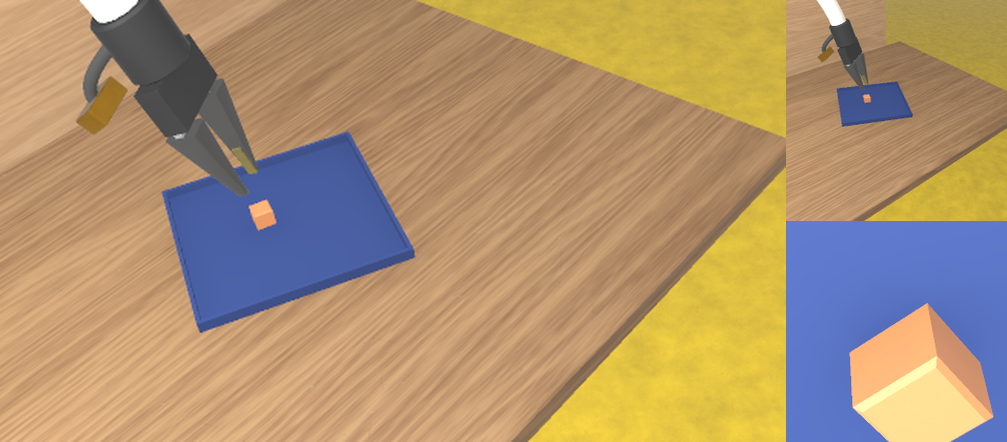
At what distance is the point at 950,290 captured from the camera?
19.0 centimetres

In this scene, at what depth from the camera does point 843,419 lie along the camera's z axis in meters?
0.210

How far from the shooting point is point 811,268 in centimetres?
18.4

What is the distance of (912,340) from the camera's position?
0.184 meters
